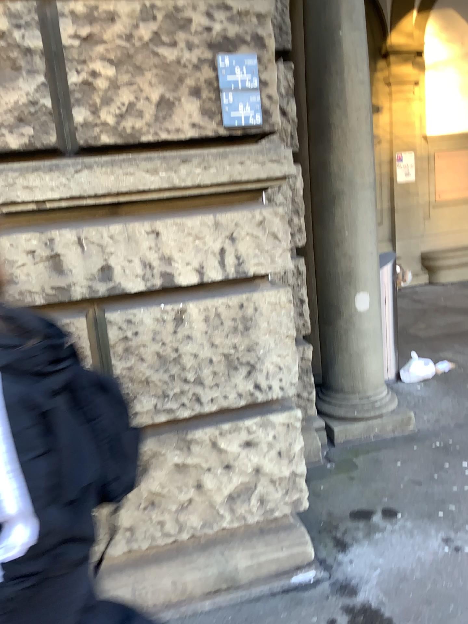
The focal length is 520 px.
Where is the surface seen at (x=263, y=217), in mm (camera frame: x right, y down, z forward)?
(112, -325, 1901)

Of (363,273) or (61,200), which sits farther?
(363,273)

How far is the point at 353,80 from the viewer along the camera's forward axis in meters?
3.04

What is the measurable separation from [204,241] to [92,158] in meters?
0.47

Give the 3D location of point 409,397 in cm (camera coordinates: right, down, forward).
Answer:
(134, 70, 390)

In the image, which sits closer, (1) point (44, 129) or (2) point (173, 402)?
(1) point (44, 129)

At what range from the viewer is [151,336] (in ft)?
6.17

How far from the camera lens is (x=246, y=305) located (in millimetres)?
1962

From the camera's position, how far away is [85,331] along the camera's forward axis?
4.40 feet

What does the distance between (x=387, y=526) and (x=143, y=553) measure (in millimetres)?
1160

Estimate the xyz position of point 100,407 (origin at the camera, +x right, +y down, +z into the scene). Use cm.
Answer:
(-31, 24, 120)

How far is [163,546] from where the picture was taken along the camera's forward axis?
6.76ft

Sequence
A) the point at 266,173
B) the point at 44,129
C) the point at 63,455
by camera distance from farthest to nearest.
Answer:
the point at 266,173, the point at 44,129, the point at 63,455

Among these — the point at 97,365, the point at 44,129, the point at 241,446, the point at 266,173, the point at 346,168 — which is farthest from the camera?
the point at 346,168

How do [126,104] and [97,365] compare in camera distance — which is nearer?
[97,365]

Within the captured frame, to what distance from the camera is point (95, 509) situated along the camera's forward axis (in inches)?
56.8

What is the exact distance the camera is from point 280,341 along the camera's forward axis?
2.03 meters

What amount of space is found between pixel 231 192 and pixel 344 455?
1.92 meters

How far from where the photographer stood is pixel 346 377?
3381 mm

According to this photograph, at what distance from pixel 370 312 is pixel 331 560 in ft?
5.36

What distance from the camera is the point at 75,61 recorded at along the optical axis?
5.47 feet

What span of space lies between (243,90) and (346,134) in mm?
1465

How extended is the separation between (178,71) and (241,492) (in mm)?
1610
